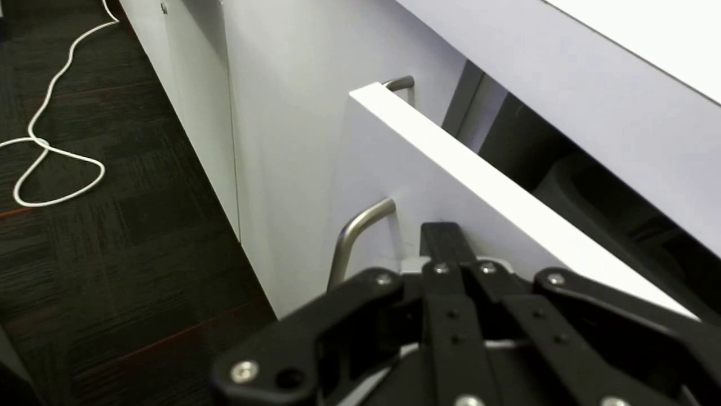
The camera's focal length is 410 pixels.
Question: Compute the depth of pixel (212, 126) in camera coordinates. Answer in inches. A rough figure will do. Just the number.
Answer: 34

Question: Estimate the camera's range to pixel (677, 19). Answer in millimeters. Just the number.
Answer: 149

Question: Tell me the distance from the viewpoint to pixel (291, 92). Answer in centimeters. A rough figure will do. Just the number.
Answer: 46

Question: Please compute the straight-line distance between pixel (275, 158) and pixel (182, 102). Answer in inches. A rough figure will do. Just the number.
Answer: 25

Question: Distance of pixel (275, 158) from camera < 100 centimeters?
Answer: yes

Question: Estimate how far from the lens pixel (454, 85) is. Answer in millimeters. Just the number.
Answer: 250

